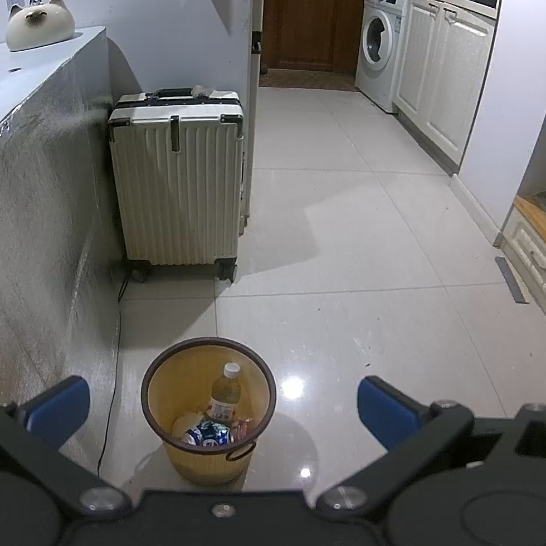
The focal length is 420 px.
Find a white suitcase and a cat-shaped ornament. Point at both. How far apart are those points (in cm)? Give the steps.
White suitcase: pixel (178, 185), depth ~ 108.5 cm
Cat-shaped ornament: pixel (39, 24), depth ~ 76.8 cm
Offset across the image ~ 46.7 cm
Depth offset = 108.5 - 76.8 = 31.7 cm
Straight-line distance = sqrt(offset across the image**2 + depth offset**2) = sqrt(46.7**2 + 31.7**2) = 56.4 cm
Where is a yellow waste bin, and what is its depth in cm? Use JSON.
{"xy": [161, 395], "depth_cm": 81.2}
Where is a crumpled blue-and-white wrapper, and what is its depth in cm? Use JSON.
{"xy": [210, 434], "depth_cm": 80.6}
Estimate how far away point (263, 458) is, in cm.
89.4
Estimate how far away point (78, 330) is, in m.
0.762
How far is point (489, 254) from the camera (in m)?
1.438
